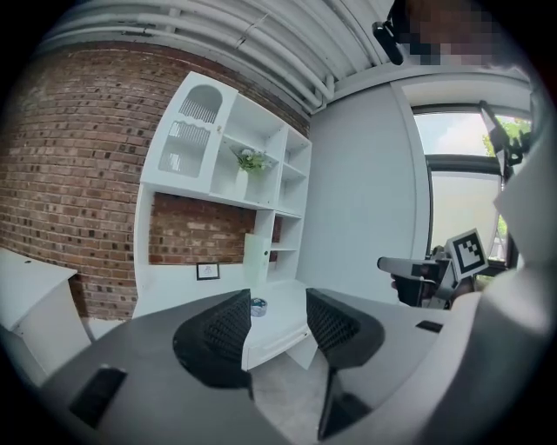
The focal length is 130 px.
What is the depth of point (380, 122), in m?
0.84
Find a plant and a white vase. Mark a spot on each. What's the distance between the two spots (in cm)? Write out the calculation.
Plant: pixel (250, 160), depth ≈ 68.1 cm
White vase: pixel (240, 186), depth ≈ 73.1 cm
Difference in the image plane ≈ 15.0 cm
Depth difference = 73.1 - 68.1 = 5.0 cm
Distance = sqrt(difference in the image plane^2 + depth difference^2) = sqrt(15.0^2 + 5.0^2) = 15.8 cm
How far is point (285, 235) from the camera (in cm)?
113.2
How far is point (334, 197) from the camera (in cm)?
118.2
